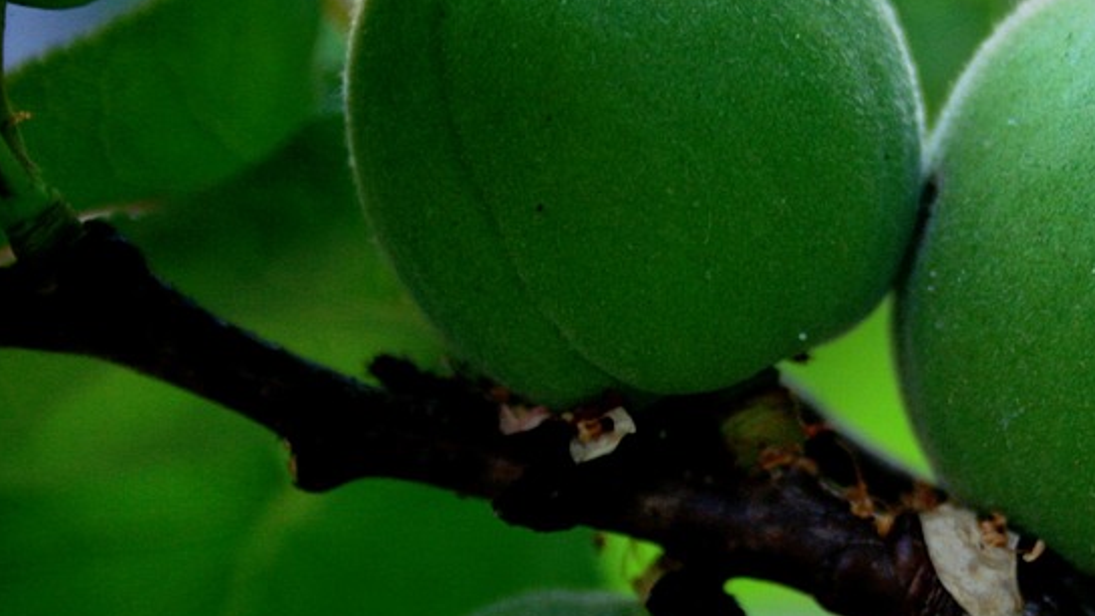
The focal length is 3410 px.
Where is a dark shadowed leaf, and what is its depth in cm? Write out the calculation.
Location: (174, 89)
Edge pixels: (35, 156), (319, 19)
Apparent span = √((319 - 35)² + (156 - 19)²) = 315 px
Physical span ≈ 1.8 cm
Depth = focal length × physical span / apparent span = 3410 × 1.8 / 315 = 19.5 cm
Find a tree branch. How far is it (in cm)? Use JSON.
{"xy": [896, 594], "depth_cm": 19.0}
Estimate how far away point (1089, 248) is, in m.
0.181
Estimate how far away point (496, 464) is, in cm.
18.9
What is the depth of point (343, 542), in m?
0.226
